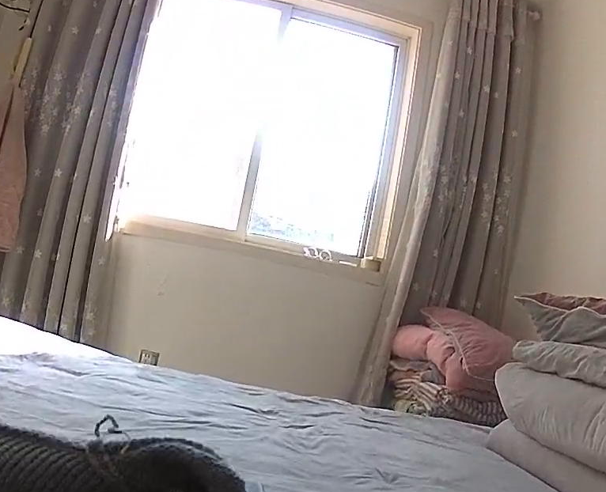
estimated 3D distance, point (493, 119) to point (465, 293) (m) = 0.90
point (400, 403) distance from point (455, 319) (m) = 0.44
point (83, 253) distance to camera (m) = 2.48
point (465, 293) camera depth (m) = 2.83
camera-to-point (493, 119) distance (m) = 2.88
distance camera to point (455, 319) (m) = 2.51
